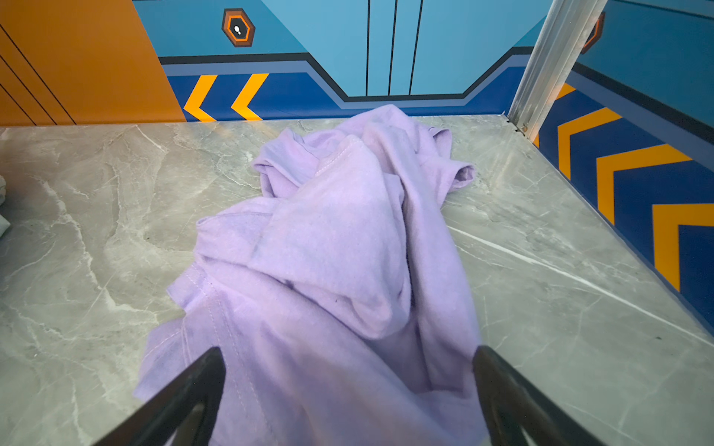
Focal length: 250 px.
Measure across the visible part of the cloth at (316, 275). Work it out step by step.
True size ≈ 18.8 cm
Endpoints: (181, 275), (465, 275)
Size in pixels = 465 - 181 = 284 px
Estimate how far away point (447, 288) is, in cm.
14.8
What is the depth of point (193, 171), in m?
0.317
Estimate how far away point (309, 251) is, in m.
0.133
